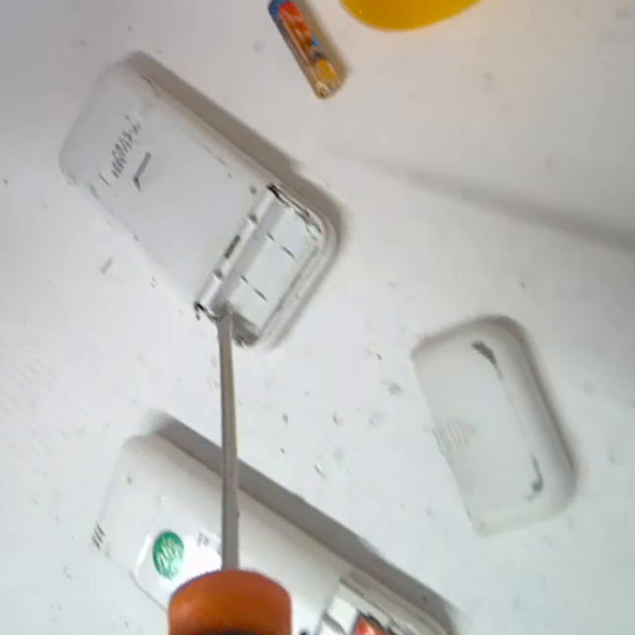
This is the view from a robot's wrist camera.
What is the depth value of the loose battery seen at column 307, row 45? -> 23.9 cm
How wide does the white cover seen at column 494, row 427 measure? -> 3.3 cm
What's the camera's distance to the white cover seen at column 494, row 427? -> 18.8 cm
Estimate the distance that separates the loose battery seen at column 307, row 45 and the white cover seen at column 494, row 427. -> 13.8 cm
